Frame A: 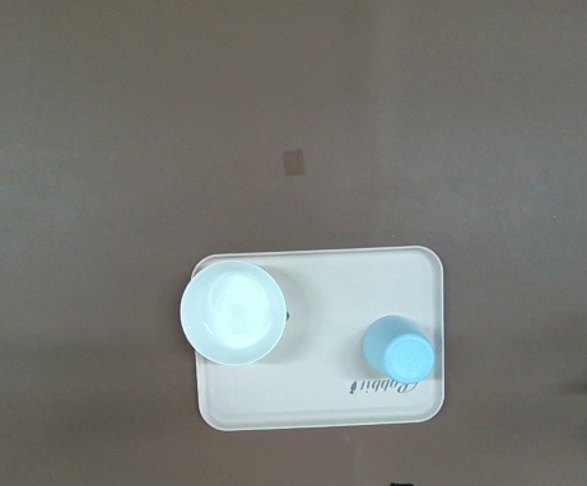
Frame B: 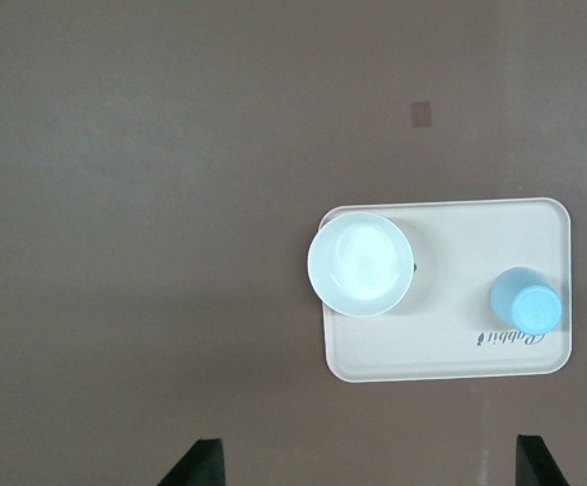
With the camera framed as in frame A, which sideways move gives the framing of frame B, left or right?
left
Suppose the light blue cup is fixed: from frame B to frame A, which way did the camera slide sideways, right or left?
right
